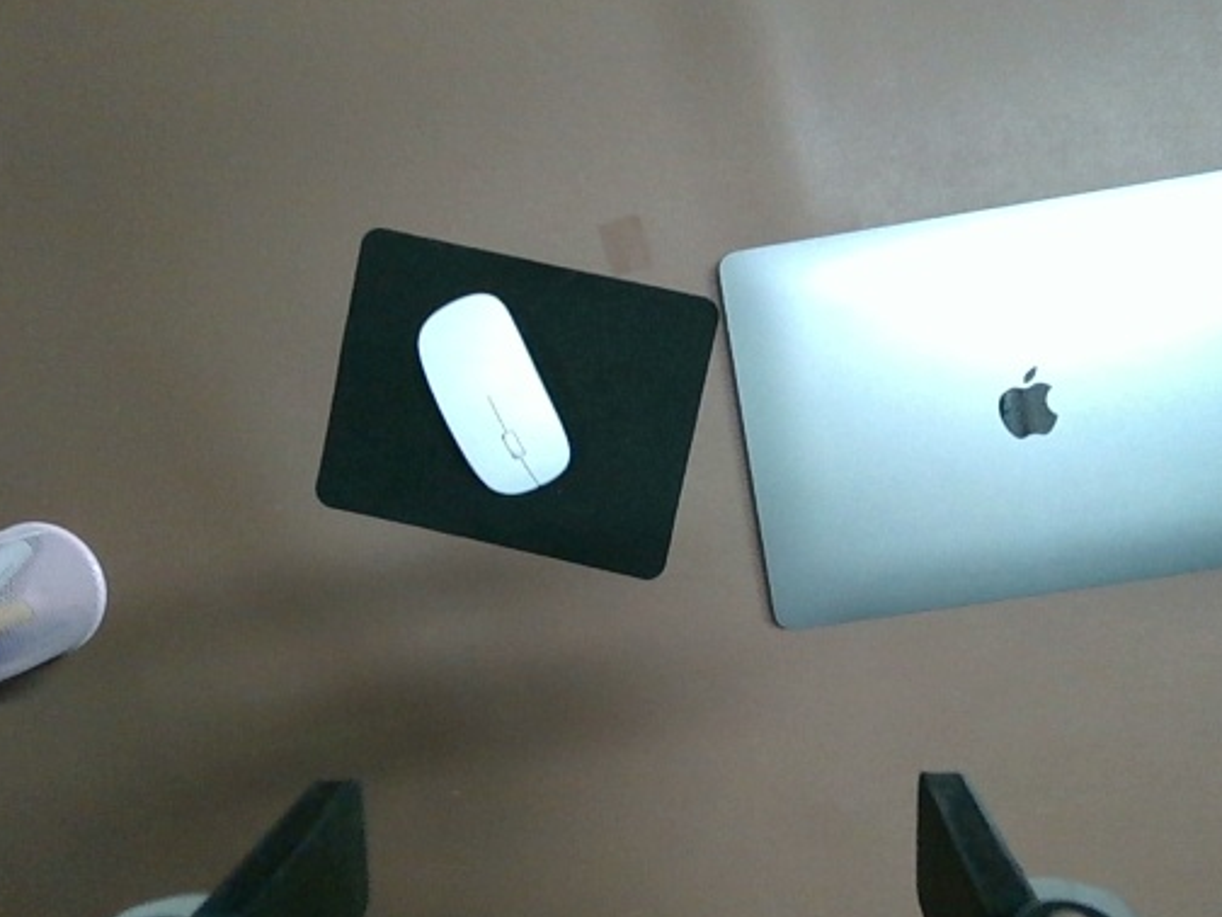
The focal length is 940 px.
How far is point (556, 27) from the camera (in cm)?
51.2
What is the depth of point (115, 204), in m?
0.535
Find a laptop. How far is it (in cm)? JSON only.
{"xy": [1041, 396], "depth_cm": 50.5}
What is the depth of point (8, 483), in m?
0.553
